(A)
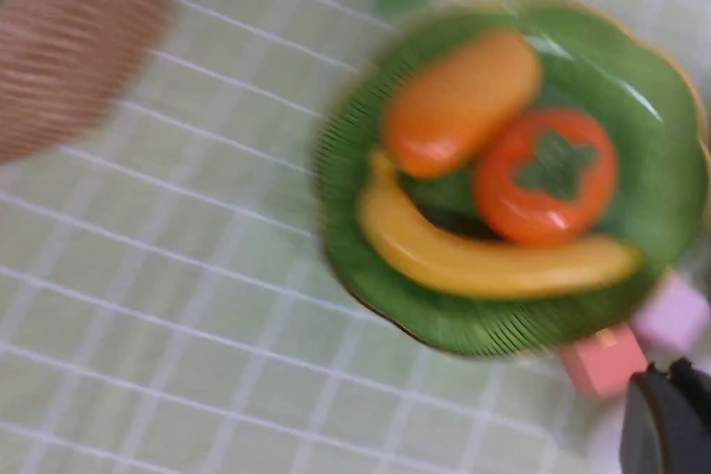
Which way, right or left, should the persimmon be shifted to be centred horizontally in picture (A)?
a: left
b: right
a
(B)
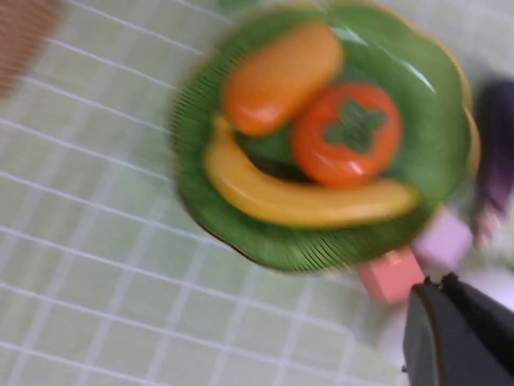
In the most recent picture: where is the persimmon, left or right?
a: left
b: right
b
